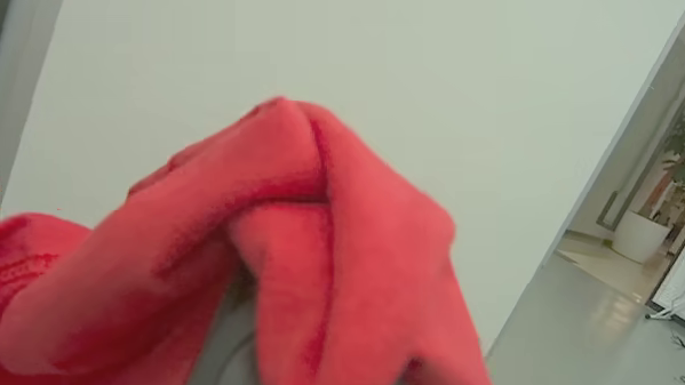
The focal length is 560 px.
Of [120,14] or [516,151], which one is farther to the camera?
[516,151]

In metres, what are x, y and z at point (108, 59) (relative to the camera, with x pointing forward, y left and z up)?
(0.482, 0.211, 0.120)

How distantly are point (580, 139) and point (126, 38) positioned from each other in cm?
81.1

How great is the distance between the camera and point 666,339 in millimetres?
2991

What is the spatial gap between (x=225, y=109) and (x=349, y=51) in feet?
0.527

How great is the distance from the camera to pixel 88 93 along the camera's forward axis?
19.12 inches

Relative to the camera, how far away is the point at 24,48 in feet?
1.449

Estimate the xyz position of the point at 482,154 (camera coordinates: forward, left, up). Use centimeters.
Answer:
(86.8, -20.7, 5.6)

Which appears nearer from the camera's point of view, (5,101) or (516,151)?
(5,101)

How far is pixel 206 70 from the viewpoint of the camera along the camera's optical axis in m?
0.544

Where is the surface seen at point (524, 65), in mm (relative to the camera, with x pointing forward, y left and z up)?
(833, -258, 182)

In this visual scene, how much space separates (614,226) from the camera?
13.360 ft

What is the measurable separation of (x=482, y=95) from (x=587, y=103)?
278mm

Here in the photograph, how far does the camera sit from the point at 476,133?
838 mm

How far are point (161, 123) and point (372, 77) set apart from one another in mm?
261

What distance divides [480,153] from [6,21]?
2.158 ft

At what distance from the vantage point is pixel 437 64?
725 millimetres

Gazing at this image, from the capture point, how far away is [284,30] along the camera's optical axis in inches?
22.61

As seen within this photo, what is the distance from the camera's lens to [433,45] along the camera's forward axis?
0.708 meters

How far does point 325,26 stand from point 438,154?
0.286 m
